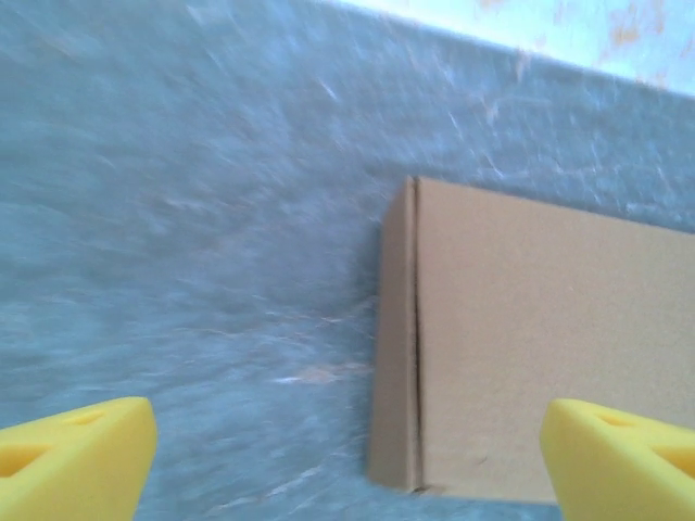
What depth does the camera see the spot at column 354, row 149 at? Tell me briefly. Somewhere near 307 millimetres.
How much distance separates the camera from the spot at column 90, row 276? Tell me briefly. Somewhere near 232 millimetres.
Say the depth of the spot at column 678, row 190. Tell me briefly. 373 millimetres.
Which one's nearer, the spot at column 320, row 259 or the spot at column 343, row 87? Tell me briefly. The spot at column 320, row 259 is nearer the lens.
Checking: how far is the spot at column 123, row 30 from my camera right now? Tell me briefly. Roughly 300 millimetres from the viewpoint.
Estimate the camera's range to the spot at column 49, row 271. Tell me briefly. Looks like 228 millimetres.
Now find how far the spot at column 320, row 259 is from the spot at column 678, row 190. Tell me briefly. approx 333 millimetres
